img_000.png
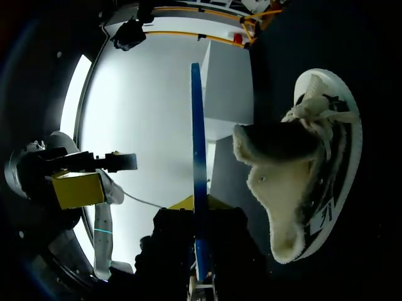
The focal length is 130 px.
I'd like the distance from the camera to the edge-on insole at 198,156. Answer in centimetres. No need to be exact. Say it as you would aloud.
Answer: eight centimetres
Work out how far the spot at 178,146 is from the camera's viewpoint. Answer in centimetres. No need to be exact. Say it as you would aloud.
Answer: one hundred fifty-four centimetres
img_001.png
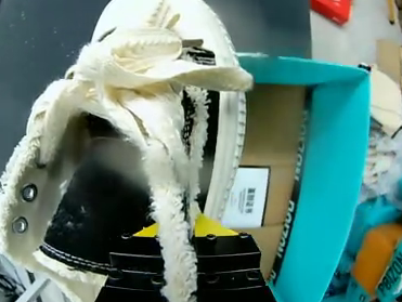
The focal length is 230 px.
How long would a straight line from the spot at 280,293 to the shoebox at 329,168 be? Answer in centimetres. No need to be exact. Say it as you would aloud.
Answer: twenty-six centimetres
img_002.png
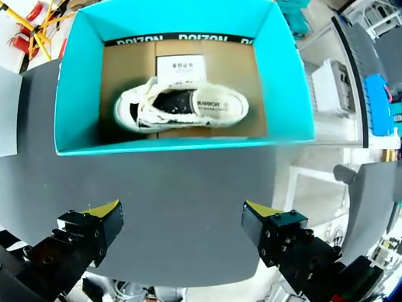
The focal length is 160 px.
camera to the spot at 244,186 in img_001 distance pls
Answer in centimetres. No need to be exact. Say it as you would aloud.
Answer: thirty-eight centimetres
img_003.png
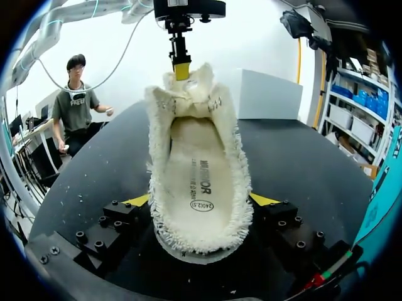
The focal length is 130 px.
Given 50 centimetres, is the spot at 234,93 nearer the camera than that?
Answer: yes
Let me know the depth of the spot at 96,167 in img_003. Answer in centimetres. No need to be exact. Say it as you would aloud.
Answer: sixteen centimetres
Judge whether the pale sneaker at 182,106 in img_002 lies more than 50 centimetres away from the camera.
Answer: no
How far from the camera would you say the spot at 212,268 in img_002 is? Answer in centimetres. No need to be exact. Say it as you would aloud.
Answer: thirty-seven centimetres
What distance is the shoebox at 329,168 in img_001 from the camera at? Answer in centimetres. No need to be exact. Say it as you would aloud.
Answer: twenty-eight centimetres
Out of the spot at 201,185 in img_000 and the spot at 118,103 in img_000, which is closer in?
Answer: the spot at 201,185 in img_000
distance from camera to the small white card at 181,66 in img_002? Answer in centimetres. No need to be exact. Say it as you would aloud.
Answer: thirty-four centimetres
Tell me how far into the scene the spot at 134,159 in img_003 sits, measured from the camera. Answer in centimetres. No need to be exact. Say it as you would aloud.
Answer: eighteen centimetres
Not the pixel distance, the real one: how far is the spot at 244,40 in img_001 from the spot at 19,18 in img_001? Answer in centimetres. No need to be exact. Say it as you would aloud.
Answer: forty-seven centimetres
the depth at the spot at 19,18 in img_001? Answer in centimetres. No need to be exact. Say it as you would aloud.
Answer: thirty-one centimetres
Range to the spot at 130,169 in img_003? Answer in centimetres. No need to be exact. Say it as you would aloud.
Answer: sixteen centimetres
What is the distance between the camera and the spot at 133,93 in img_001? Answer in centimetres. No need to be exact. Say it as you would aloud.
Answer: eight centimetres
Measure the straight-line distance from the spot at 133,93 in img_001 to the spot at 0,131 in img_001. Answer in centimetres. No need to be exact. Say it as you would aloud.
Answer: forty-nine centimetres
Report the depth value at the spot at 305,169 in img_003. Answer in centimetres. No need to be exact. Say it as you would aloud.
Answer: sixteen centimetres
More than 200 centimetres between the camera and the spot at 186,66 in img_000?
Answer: no
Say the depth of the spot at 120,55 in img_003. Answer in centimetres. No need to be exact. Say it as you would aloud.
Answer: one hundred three centimetres
